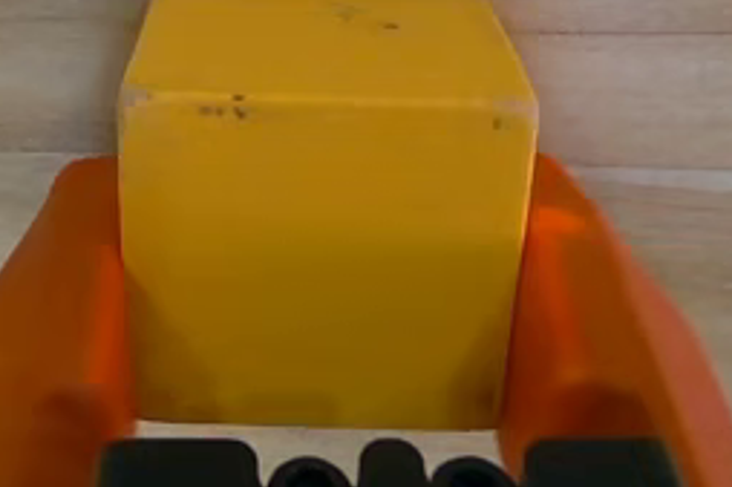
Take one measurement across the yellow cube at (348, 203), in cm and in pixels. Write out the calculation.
Physical size ≈ 4.0 cm
Edge pixels: (123, 198), (526, 208)
Size in the image = √((526 − 123)² + (208 − 198)²) = 403 px
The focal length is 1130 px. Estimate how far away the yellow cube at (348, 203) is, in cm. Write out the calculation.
Distance = focal length × physical size ÷ size in the image = 1130 × 4.0 ÷ 403 = 11.2 cm
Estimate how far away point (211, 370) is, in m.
0.121
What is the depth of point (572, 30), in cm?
14.4
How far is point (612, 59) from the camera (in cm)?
14.5
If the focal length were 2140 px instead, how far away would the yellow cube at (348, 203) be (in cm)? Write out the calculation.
Distance = focal length × physical size ÷ size in the image = 2140 × 4.0 ÷ 403 = 21.2 cm
